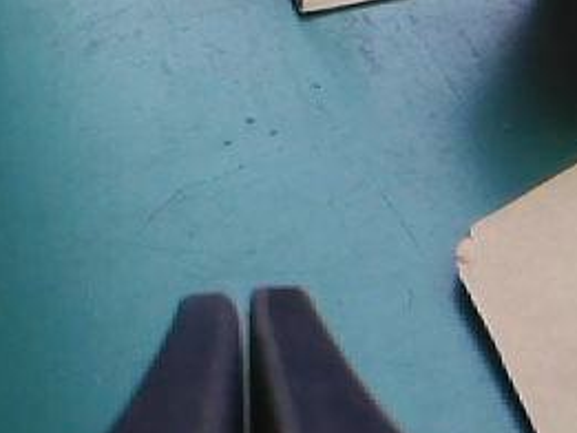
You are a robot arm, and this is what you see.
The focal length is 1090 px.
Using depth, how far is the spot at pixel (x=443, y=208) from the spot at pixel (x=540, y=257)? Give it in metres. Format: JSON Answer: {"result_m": 0.035}
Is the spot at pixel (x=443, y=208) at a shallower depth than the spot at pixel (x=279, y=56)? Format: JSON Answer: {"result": true}
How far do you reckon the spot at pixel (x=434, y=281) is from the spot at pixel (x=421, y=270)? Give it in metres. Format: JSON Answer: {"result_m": 0.006}
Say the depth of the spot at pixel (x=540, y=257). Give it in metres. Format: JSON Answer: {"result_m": 0.353}
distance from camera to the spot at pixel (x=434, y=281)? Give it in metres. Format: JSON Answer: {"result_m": 0.348}
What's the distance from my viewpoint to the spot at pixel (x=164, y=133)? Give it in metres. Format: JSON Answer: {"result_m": 0.396}
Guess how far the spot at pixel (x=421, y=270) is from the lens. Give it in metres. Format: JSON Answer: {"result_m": 0.351}
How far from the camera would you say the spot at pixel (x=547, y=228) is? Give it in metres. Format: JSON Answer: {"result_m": 0.361}
